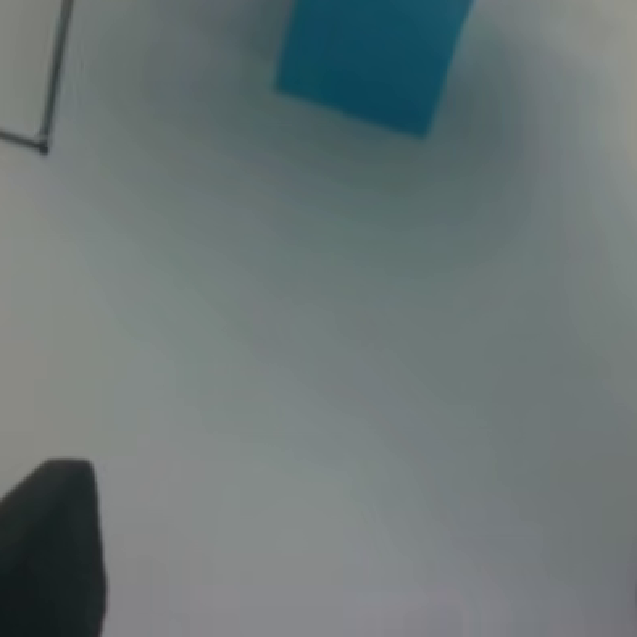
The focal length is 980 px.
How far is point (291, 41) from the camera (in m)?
0.263
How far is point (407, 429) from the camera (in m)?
0.323
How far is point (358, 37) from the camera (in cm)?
25.6
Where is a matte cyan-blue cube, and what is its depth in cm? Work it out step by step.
Location: (381, 12)
Endpoints: (295, 5), (451, 57)
Size in the image = √((451 − 295)² + (57 − 5)²) = 164 px
True size ≈ 4.4 cm
Depth = focal length × true size ÷ size in the image = 980 × 4.4 ÷ 164 = 26.3 cm
